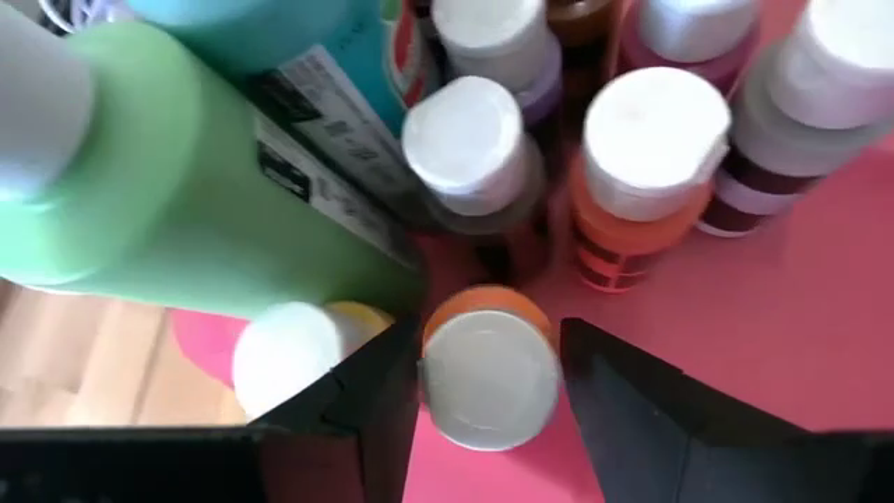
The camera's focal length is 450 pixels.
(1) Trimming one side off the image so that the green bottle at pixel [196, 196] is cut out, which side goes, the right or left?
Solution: left
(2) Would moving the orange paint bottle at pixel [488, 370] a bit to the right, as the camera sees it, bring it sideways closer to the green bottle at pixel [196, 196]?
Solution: no
